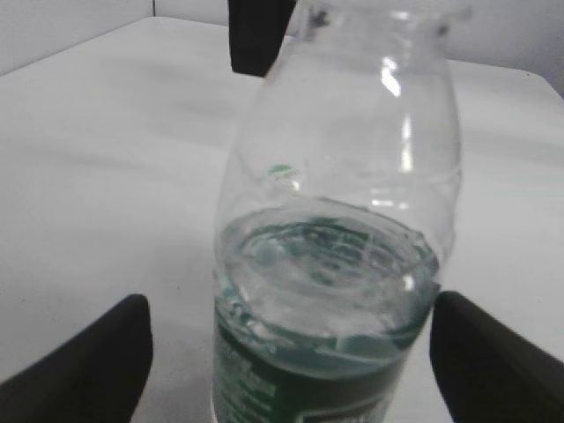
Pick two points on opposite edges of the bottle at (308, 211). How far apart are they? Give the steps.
Real size ≈ 15.5 cm
Endpoints: (217, 210), (454, 213)
Apparent size = √((454 − 217)² + (213 − 210)²) = 237 px
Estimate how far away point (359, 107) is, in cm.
41.1
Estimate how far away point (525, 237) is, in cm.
27.5
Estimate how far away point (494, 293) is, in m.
0.23
